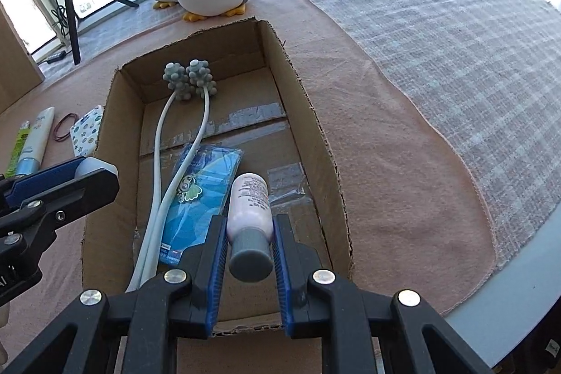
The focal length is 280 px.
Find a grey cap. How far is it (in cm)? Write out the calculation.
Pixel: (251, 260)
Endpoints: (231, 254), (271, 254)
Apparent size = 271 - 231 = 40 px
True size ≈ 1.4 cm
Depth = focal length * true size / apparent size = 280 * 1.4 / 40 = 9.8 cm
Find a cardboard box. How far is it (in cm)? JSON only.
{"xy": [261, 111], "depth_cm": 26.8}
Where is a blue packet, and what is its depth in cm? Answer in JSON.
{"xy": [203, 191], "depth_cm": 22.3}
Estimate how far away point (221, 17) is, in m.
0.406
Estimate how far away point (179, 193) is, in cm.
22.8
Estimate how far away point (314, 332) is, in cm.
6.5
